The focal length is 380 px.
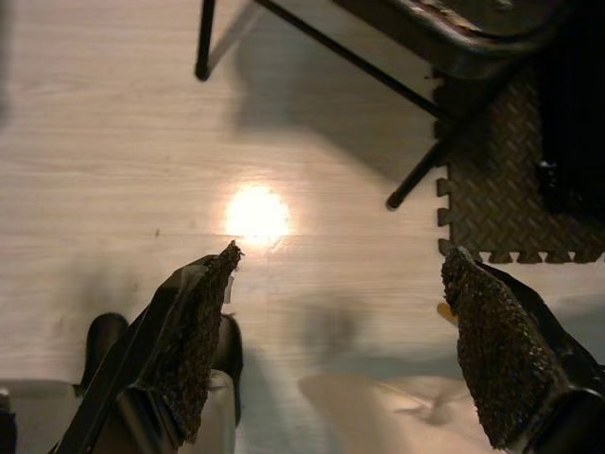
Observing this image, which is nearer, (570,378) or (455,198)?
(570,378)

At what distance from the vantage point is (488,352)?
85 millimetres

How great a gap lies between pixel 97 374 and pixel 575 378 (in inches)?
3.30

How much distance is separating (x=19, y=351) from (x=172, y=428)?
0.719 m

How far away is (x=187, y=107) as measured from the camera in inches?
28.06

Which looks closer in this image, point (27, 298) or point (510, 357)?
point (510, 357)

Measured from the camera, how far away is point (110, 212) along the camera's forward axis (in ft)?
2.207

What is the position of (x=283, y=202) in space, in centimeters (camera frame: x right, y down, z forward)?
(-3.1, -3.6, 69.4)

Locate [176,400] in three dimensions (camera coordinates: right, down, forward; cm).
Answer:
(-2.3, 3.3, 7.3)

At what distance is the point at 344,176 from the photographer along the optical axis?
0.709m

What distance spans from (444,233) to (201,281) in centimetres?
68.6

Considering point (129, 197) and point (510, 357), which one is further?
point (129, 197)

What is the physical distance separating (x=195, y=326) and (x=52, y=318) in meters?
0.688

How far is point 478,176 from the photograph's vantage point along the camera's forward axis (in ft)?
2.370

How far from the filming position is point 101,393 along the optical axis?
6.5cm

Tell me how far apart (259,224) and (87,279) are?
0.301m

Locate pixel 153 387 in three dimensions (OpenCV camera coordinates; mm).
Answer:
(-25, 28, 66)

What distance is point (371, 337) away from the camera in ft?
2.185

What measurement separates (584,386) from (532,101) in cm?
83.5

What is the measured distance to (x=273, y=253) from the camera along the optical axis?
0.678 m

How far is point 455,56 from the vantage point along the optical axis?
0.321 m
